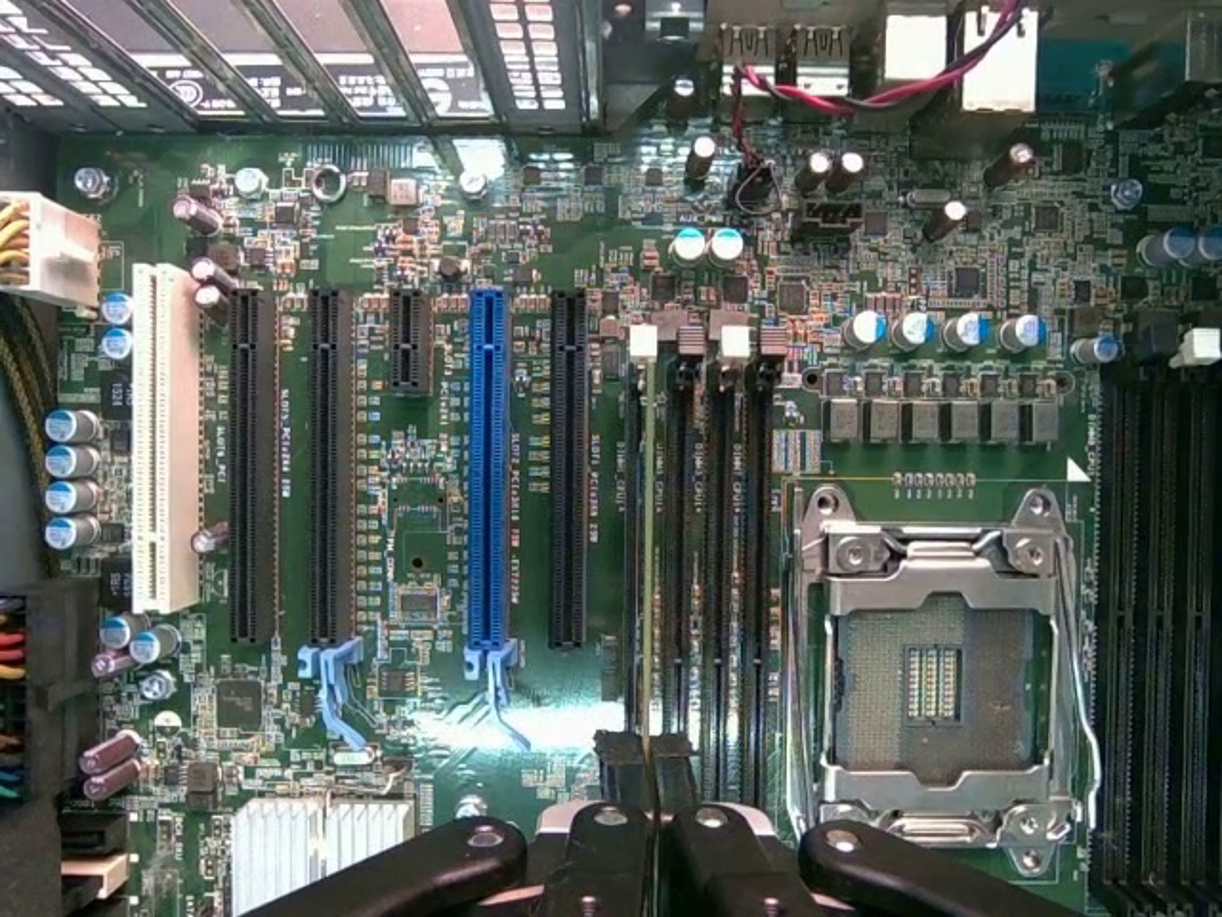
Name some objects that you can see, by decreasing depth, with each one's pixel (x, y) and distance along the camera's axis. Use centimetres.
cylindrical capacitor: [123, 746]; 19.5 cm
black expansion slot: [569, 407]; 19.5 cm
black expansion slot: [331, 356]; 19.4 cm
cylindrical capacitor: [1173, 245]; 19.3 cm
black expansion slot: [252, 413]; 19.2 cm
cylindrical capacitor: [159, 642]; 19.1 cm
cylindrical capacitor: [863, 329]; 19.1 cm
cylindrical capacitor: [117, 631]; 19.1 cm
cylindrical capacitor: [109, 784]; 19.1 cm
cylindrical capacitor: [911, 331]; 19.1 cm
cylindrical capacitor: [963, 333]; 19.1 cm
cylindrical capacitor: [75, 495]; 19.1 cm
cylindrical capacitor: [62, 461]; 19.0 cm
cylindrical capacitor: [62, 425]; 19.0 cm
cylindrical capacitor: [197, 216]; 18.9 cm
cylindrical capacitor: [726, 245]; 18.9 cm
cylindrical capacitor: [816, 169]; 18.6 cm
cylindrical capacitor: [1018, 159]; 18.5 cm
cylindrical capacitor: [701, 153]; 18.5 cm
white expansion slot: [165, 321]; 18.4 cm

